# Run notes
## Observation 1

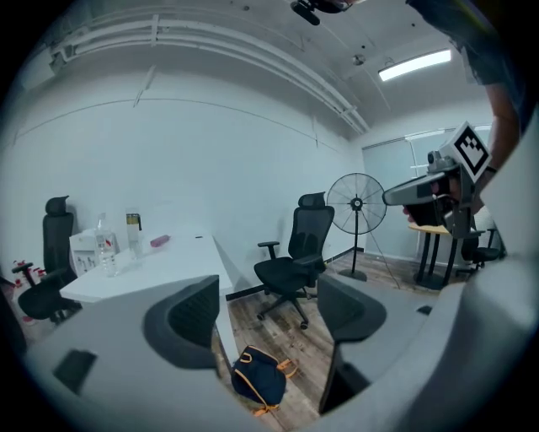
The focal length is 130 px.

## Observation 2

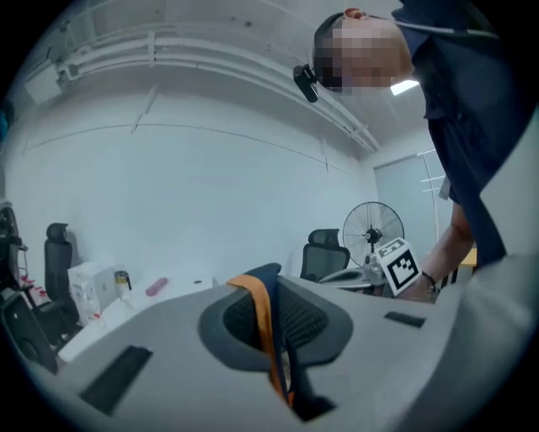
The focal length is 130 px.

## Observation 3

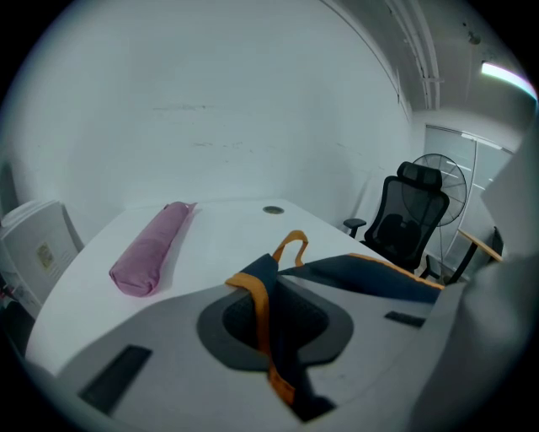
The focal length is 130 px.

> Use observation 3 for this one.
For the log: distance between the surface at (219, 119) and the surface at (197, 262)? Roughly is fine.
Roughly 0.4 m.
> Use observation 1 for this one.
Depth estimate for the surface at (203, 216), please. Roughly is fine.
It's 1.1 m away.
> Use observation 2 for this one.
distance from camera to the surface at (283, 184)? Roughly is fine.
1.4 m, roughly.
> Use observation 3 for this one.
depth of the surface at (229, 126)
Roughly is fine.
I'd say 0.3 m.
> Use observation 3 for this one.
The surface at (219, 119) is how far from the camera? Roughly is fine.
Estimated at 0.3 m.
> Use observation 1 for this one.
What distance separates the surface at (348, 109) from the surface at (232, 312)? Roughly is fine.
approx 3.2 m
